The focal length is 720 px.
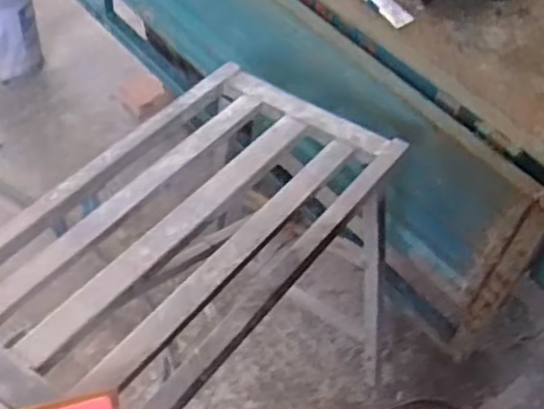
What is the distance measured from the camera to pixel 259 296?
37.80 inches

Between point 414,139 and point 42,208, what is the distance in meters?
0.646

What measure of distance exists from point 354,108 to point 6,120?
1166 millimetres

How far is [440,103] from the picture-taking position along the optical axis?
4.135 ft

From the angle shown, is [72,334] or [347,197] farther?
[347,197]

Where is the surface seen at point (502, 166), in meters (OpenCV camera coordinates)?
(0.373, -0.061, 1.162)

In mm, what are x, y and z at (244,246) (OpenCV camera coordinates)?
(-39, 60, 1031)

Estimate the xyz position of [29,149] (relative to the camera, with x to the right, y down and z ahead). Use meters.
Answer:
(-0.709, -0.160, 2.117)

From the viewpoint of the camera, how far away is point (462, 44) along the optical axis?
137.1cm

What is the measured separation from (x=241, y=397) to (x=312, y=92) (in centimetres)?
71.2

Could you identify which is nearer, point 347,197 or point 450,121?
point 347,197

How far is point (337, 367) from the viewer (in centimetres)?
170.5

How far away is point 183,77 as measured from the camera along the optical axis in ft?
6.372

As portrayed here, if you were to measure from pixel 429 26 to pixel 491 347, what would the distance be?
83.3 cm

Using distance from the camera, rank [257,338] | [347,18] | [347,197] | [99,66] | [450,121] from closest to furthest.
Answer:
[347,197] → [450,121] → [347,18] → [257,338] → [99,66]

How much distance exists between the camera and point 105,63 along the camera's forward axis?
2257mm

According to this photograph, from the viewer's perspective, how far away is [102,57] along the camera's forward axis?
7.399 feet

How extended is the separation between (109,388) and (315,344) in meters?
0.962

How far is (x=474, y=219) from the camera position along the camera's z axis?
1.269 metres

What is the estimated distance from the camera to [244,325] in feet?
3.080

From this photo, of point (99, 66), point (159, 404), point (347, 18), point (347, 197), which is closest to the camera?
point (159, 404)

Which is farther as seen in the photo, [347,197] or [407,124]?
[407,124]

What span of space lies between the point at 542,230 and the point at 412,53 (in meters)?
0.409
